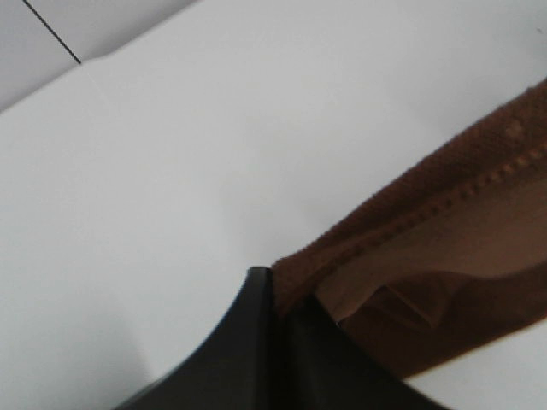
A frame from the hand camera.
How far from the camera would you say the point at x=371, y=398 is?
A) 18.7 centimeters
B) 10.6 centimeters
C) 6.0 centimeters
C
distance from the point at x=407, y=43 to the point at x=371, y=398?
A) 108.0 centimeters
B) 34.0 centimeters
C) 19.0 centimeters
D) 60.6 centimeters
D
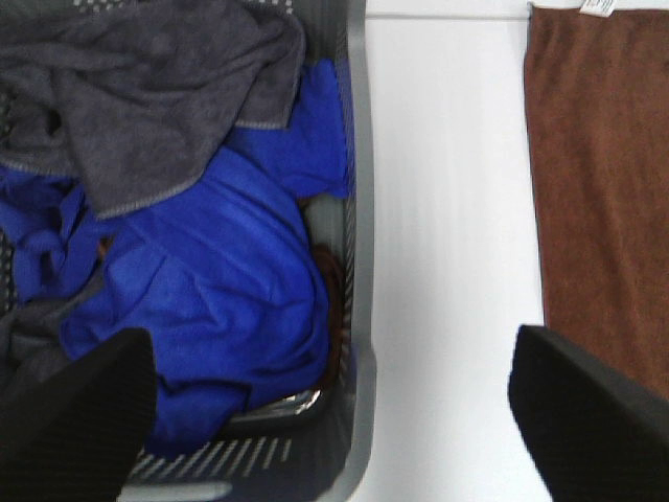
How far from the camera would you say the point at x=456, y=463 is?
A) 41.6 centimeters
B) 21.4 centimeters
A
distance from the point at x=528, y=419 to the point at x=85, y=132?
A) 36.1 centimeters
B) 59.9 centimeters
A
